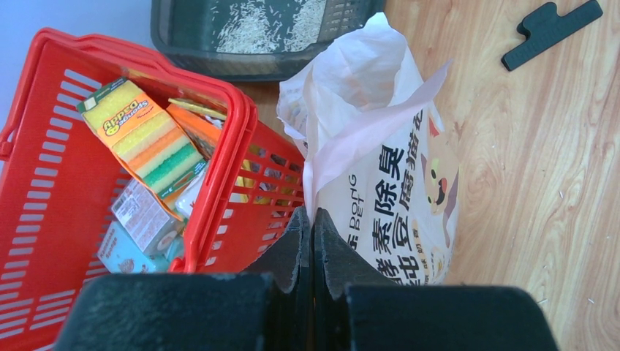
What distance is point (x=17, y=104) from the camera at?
~35.5 cm
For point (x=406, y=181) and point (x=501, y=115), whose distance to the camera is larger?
point (x=501, y=115)
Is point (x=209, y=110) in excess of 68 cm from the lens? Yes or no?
no
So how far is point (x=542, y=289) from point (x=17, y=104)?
~61.9 cm
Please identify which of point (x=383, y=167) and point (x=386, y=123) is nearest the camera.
point (x=386, y=123)
